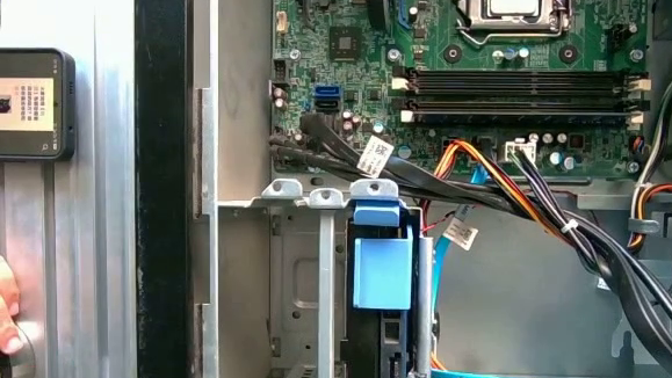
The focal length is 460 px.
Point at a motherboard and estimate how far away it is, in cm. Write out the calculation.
Position in the image: (504, 45)
Edges: (273, 61), (645, 61)
Apparent size = 645 - 273 = 372 px
Physical size ≈ 24.2 cm
Distance = focal length × physical size / apparent size = 460 × 24.2 / 372 = 29.9 cm
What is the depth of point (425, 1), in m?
0.301
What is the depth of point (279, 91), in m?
0.298
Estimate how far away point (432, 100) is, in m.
0.298
